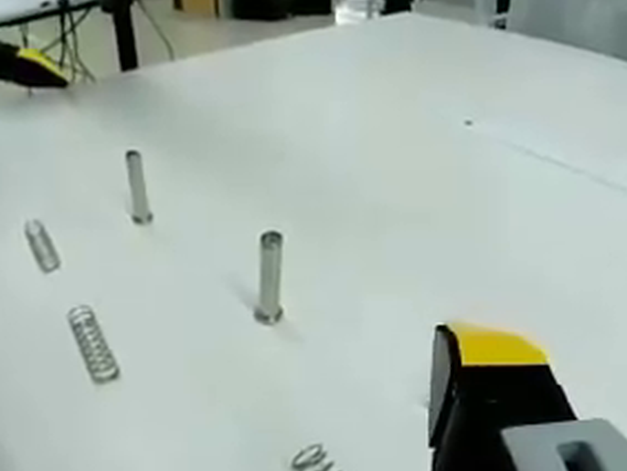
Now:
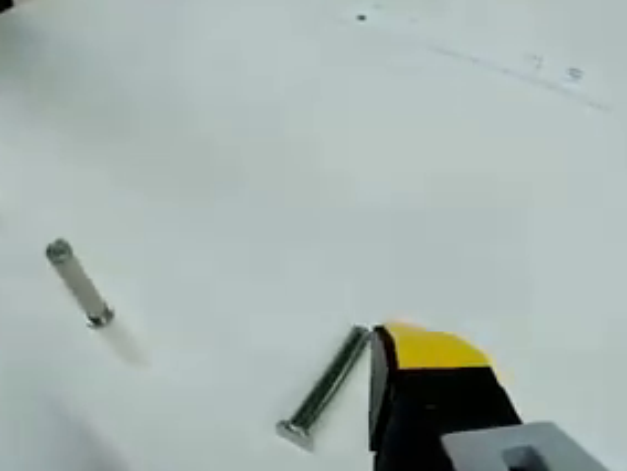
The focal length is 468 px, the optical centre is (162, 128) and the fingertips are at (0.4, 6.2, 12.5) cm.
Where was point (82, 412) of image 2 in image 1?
[256, 388]
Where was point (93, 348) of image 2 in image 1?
[262, 338]
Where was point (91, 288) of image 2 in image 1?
[275, 286]
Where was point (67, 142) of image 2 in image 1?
[221, 180]
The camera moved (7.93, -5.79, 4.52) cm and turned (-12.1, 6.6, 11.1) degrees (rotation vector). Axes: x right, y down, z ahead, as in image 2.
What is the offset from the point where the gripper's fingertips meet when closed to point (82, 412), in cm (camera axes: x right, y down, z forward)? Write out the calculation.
Same point in image 1: (256, 388)
Lens distortion: too large to triangulate
Depth ≈ 18.7 cm
Right of the camera ≈ -3.7 cm
Down from the camera ≈ 13.2 cm
Offset = (right, down, depth) - fingertips = (-3.7, 13.2, 18.7) - (0.4, 6.2, 12.5) = (-4.1, 7.0, 6.2) cm
Between the fingers? no
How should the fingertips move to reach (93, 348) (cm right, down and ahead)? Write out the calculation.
Same point in image 1: (262, 338)
Lens distortion: large, but it has little effect on this depth
Without the rotation = (262, 338) rotated by (12.1, -6.6, -11.1) degrees = (228, 210)
Disparity in y = 210 - 348 = -138 px
Pixels from centre = 210 - 128 = 82 px
Depth = (focal length × move down - pixels from centre × move ahead) / disparity = (468 × (-5.79) - 82 × 4.52) / (-138) = (-2709.72 - 370.64) / (-138) = -3080.36 / (-138) = 22.3 cm
Right of the camera ≈ -3.6 cm
Down from the camera ≈ 11.4 cm
Offset = (right, down, depth) - fingertips = (-3.6, 11.4, 22.3) - (0.4, 6.2, 12.5) = (-4.0, 5.2, 9.8) cm
Between the fingers? no
